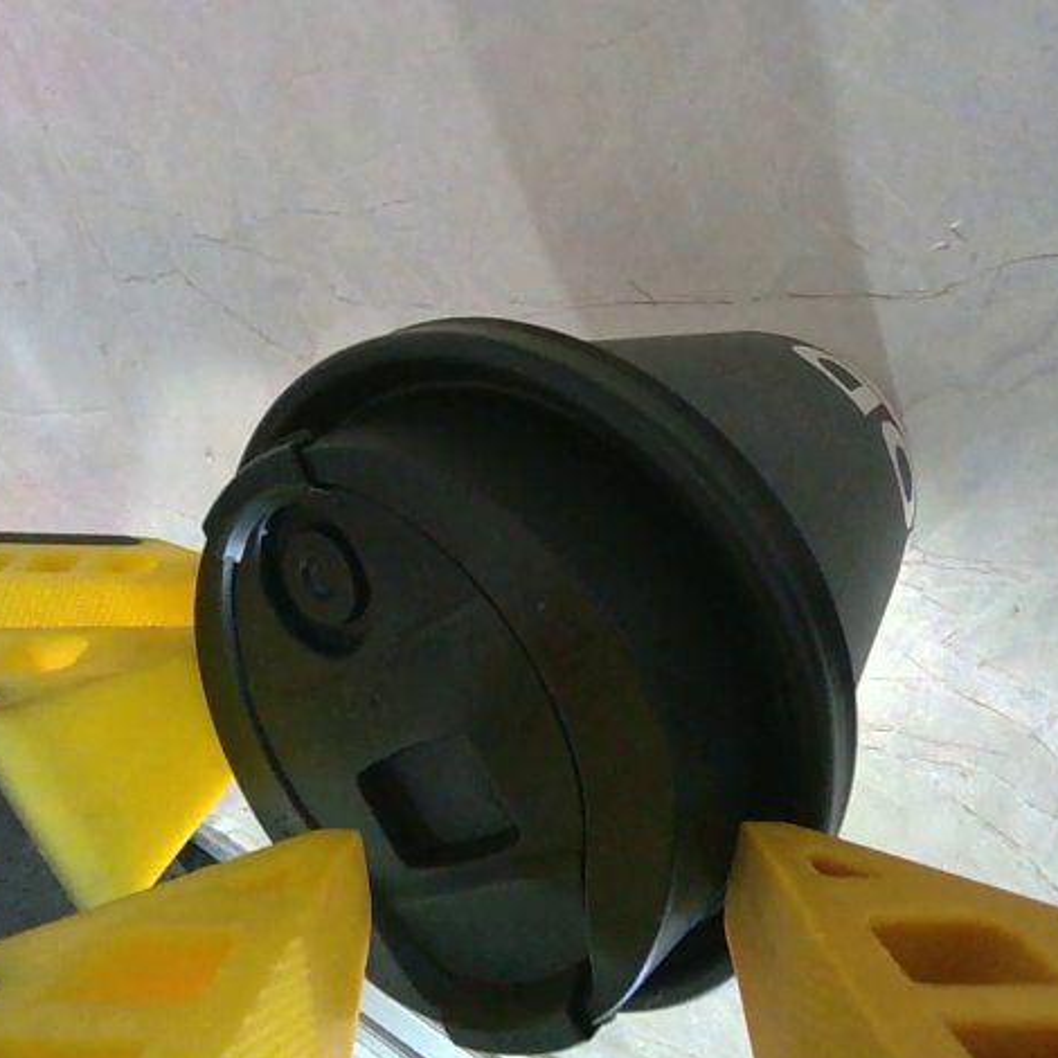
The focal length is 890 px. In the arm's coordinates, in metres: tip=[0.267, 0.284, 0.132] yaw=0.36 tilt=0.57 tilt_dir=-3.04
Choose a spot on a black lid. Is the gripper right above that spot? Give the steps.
Black lid: pixel (516, 624)
Spot straight below the gripper: (548, 876)
Gap right in the picture: about -0.002 m
Gap up in the picture: about 0.029 m
Picture right, in the arm's axes = (cos(yaw), sin(yaw)) = (cos(0.36), sin(0.36)) = (0.936, 0.352)
Picture up, in the arm's axes = (-sin(yaw), cos(yaw)) = (-0.352, 0.936)
Move = gap right * picture right + gap up * picture up = -0.002 * (0.936, 0.352) + 0.029 * (-0.352, 0.936) = (-0.012, 0.026) m
Goal = tip + move = (0.267, 0.284) + (-0.012, 0.026) = (0.255, 0.310) m
Length of the move = sqrt((-0.012)^2 + 0.026^2) = 0.029 m
Lined up (within 0.02 m)? 0.029 >= 0.02, so no
